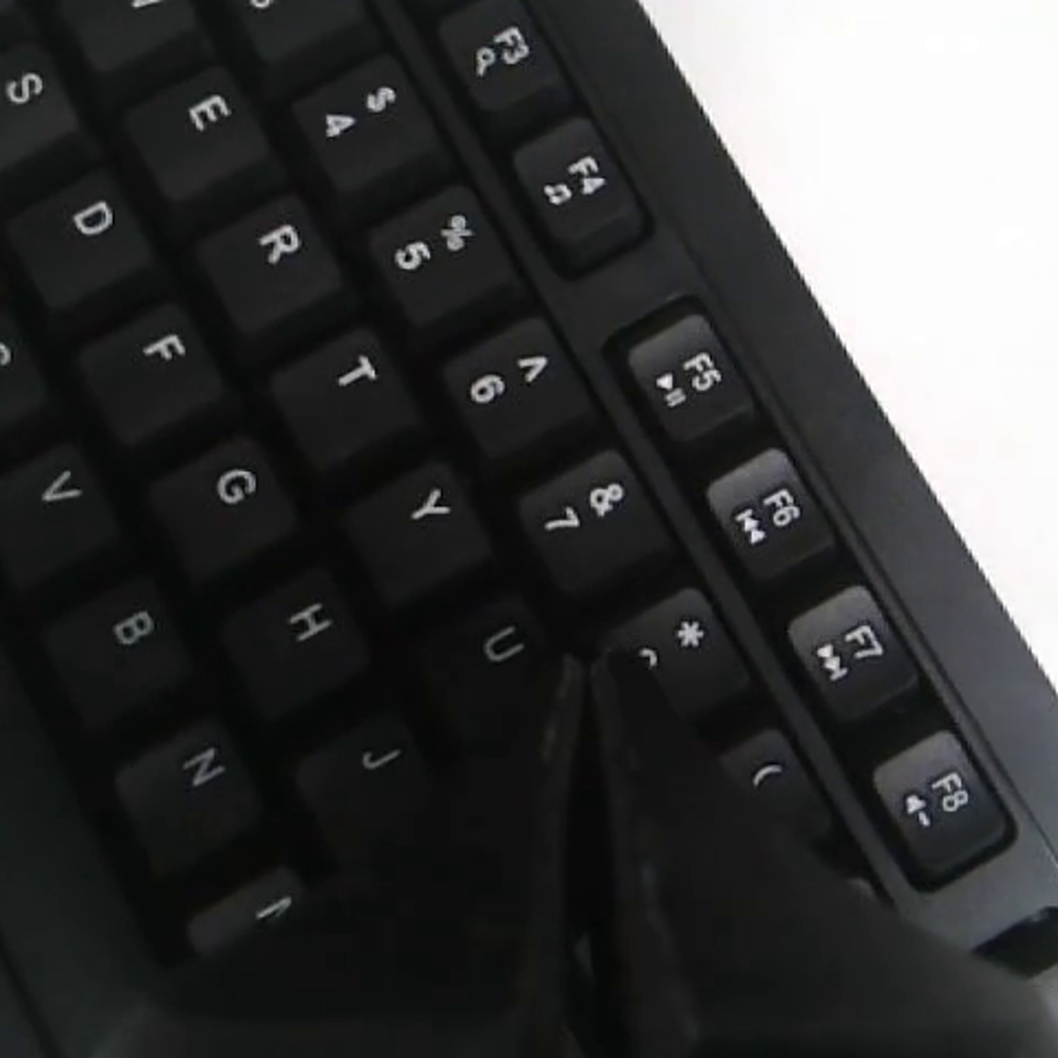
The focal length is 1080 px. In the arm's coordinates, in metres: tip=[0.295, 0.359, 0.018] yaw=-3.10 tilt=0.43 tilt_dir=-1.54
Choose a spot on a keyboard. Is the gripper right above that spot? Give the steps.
Keyboard: pixel (355, 358)
Going straight down, the gripper lands at: (582, 774)
Error right in the picture ≈ -0.028 m
Error up in the picture ≈ 0.049 m
Picture right, in the arm's axes = (cos(yaw), sin(yaw)) = (cos(-3.10), sin(-3.10)) = (-0.999, -0.042)
Picture up, in the arm's axes = (-sin(yaw), cos(yaw)) = (0.042, -0.999)
Move = error right × picture right + error up × picture up = -0.028 × (-0.999, -0.042) + 0.049 × (0.042, -0.999) = (0.030, -0.048) m
New position = tip + move = (0.295, 0.359) + (0.030, -0.048) = (0.325, 0.311) m
Length of the move = √(0.030² + (-0.048)²) = 0.057 m
Lined up (within 0.02 m)? 0.057 ≥ 0.02, so no
